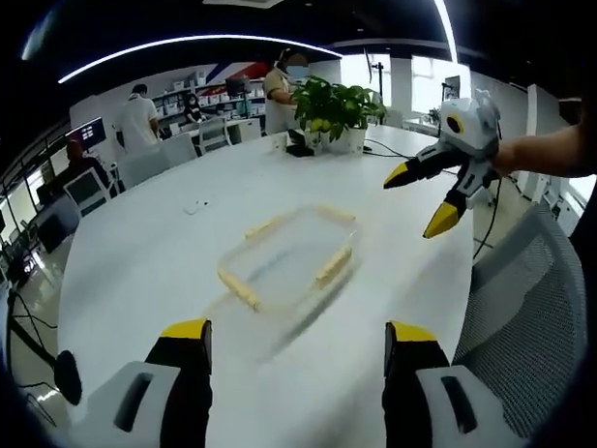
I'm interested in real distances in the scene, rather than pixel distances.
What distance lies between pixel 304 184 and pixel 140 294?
1.523 ft

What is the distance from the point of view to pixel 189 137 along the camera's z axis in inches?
38.30

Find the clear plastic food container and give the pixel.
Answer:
[288, 257]

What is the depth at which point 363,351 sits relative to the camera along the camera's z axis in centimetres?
18.5

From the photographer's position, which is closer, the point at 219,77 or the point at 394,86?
the point at 394,86

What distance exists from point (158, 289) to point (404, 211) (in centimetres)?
50.9

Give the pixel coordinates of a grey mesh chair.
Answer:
(521,309)

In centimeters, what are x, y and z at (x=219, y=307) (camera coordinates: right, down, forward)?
(-10.6, 11.1, 24.4)

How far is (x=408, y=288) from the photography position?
0.818 feet

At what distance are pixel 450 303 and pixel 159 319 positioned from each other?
1.360ft

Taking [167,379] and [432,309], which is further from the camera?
[432,309]

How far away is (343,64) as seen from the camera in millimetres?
4437

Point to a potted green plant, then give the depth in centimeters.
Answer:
[335, 98], 63.3 centimeters

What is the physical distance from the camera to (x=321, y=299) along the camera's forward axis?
25.1 cm

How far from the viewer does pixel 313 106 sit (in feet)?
2.32

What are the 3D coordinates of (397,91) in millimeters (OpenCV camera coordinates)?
(2372, -3225, 3772)

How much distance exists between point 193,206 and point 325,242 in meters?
0.36

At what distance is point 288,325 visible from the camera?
22.1 centimetres

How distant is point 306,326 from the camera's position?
0.22 meters

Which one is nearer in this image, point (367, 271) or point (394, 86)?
point (367, 271)

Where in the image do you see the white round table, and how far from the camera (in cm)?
[139,260], 32.1 cm
